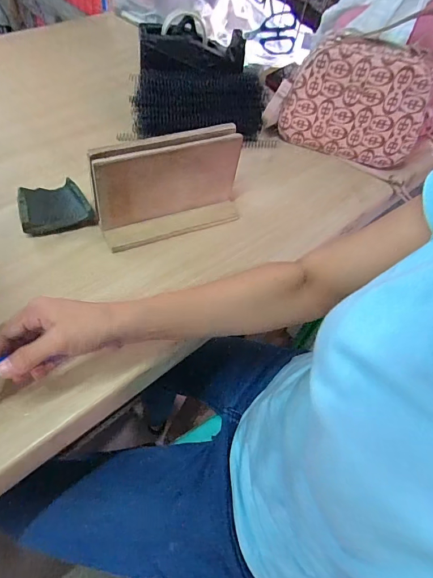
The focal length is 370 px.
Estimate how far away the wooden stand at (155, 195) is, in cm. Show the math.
Edge pixels: (91, 185), (240, 154)
Physical span ~ 20.1 cm
Span in pixels = sqrt((240 - 91)**2 + (185 - 154)**2) = 152 px
Distance from the camera = focal length * physical span / span in pixels = 370 * 20.1 / 152 = 48.9 cm
